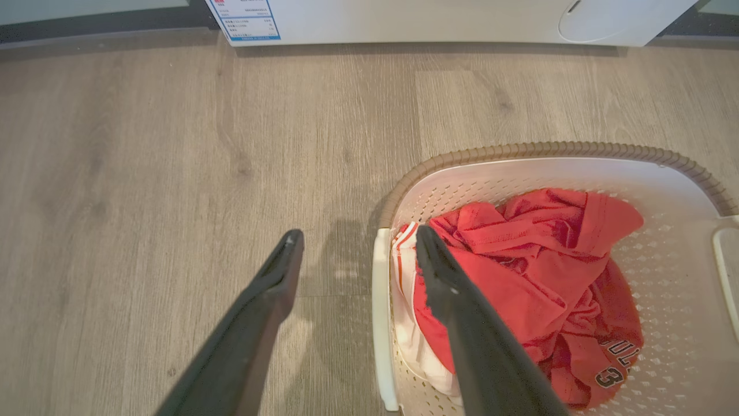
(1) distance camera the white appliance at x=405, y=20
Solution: It's roughly 0.348 m from the lens.
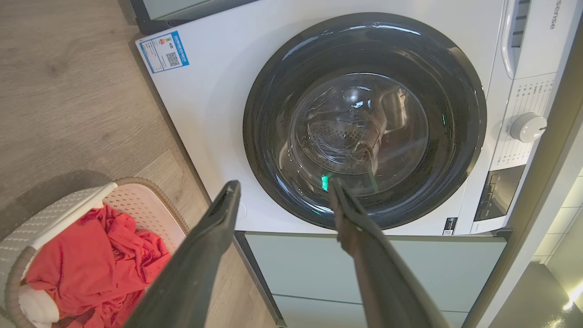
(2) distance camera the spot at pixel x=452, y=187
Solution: It's roughly 0.476 m from the lens.
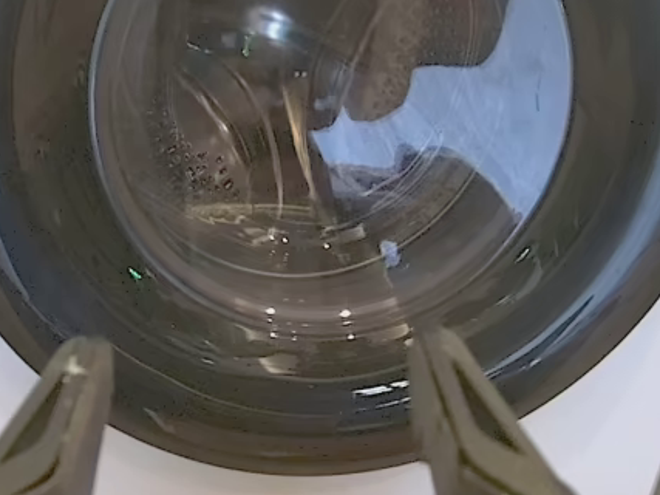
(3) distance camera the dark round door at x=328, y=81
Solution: It's roughly 0.487 m from the lens.
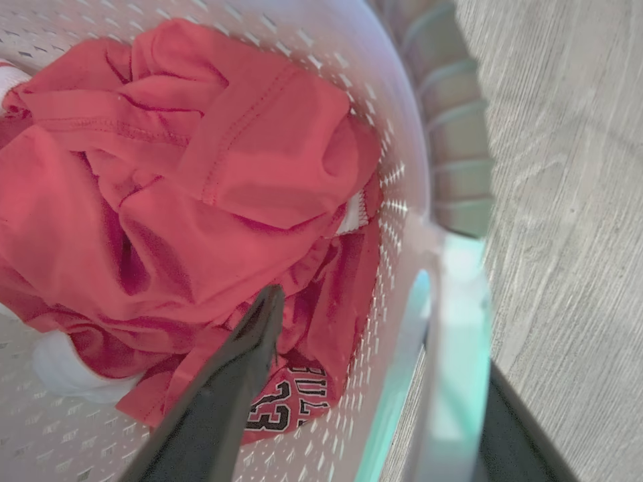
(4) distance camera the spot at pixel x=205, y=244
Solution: It's roughly 0.153 m from the lens.
